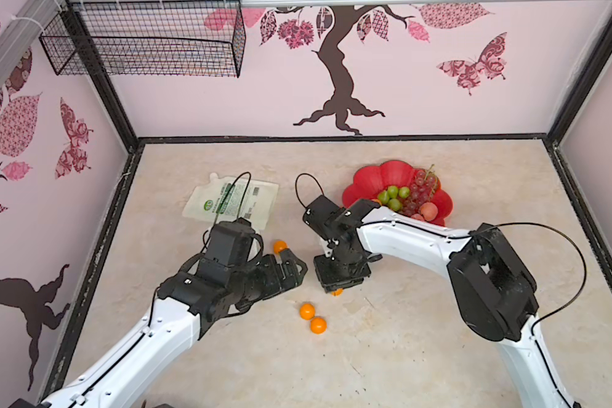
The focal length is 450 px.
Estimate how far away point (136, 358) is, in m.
0.487
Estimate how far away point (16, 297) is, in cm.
70.0
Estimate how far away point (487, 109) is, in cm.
122.1
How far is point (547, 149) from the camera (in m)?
1.220
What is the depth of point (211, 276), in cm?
64.2
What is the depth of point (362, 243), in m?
0.713
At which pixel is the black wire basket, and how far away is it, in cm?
(133, 39), 122.1 cm
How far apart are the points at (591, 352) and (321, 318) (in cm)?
53.6
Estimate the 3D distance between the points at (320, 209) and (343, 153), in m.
0.430
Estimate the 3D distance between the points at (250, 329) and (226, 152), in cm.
50.7
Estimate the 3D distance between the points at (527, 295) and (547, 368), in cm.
12.2
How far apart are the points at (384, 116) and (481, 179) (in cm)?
30.7
